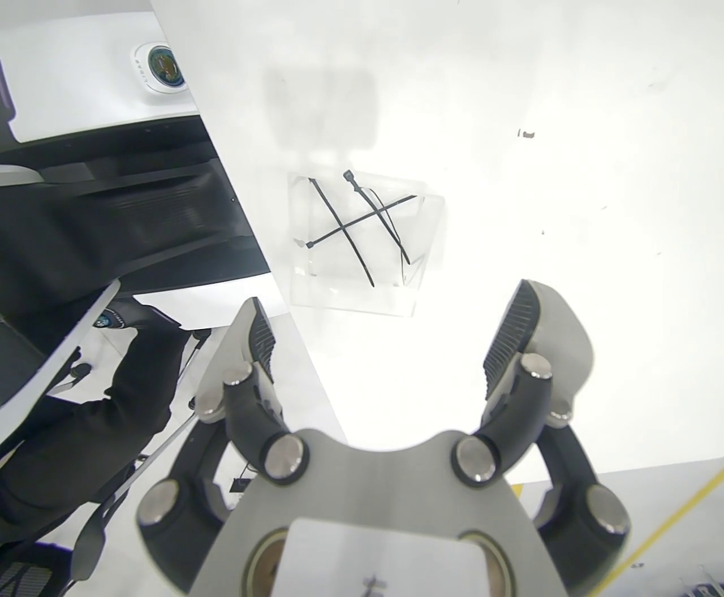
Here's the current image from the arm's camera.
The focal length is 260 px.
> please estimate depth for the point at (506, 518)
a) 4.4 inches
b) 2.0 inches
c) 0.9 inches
b
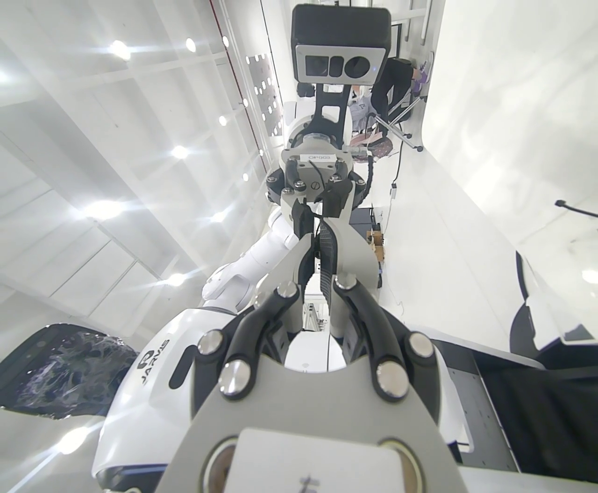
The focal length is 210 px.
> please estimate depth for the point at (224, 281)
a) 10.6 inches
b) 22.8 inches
b
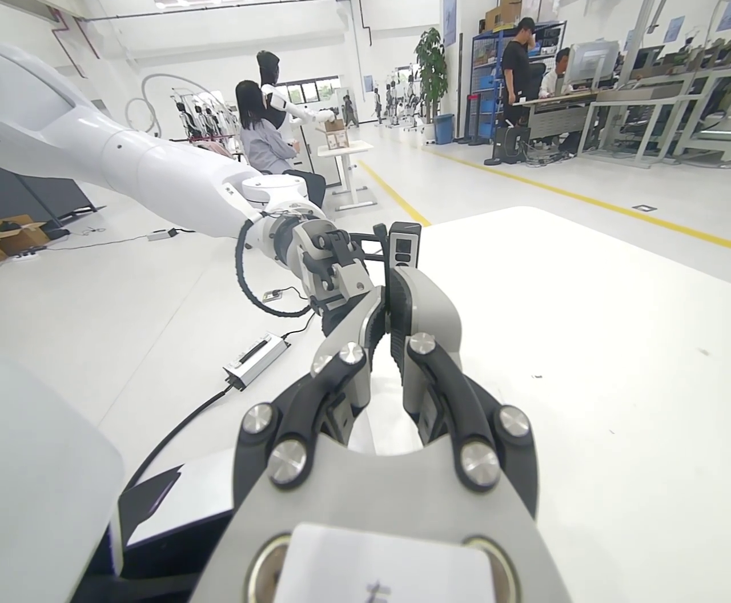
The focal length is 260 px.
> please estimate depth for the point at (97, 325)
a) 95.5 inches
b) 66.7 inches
b
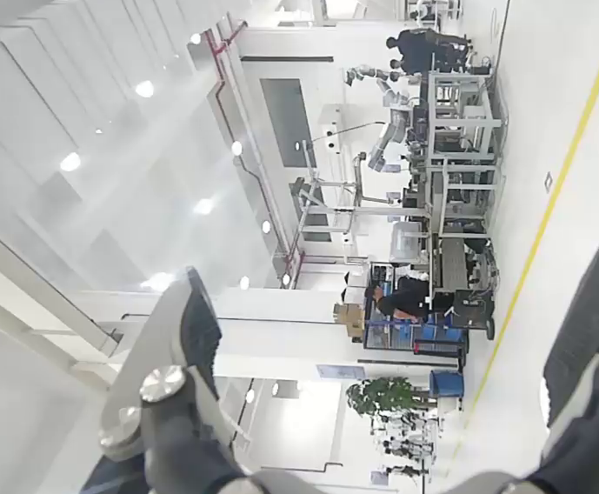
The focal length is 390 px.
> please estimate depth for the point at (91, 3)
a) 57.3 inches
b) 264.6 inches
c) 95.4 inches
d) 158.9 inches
d
